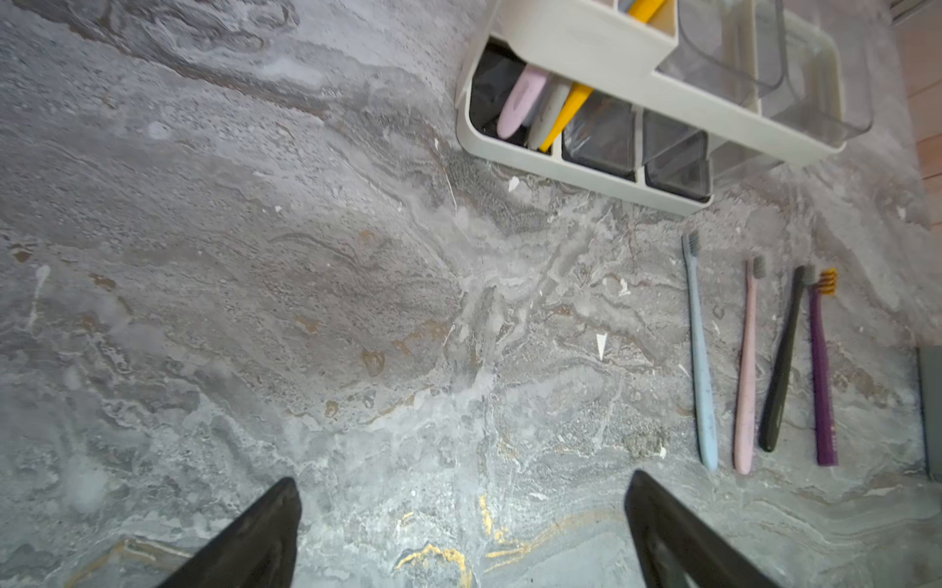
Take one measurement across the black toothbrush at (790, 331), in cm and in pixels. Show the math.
Real size ≈ 18.2 cm
Opposite edges: (764, 450), (806, 265)
Size in pixels = √((806 - 764)² + (450 - 265)²) = 190 px
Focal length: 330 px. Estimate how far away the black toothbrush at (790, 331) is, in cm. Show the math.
Depth = focal length × real size / size in pixels = 330 × 18.2 / 190 = 31.6 cm
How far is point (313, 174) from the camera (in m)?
0.204
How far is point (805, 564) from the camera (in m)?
0.287
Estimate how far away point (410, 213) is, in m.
0.219
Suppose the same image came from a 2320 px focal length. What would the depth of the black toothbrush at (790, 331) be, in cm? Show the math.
Depth = focal length × real size / size in pixels = 2320 × 18.2 / 190 = 222.2 cm
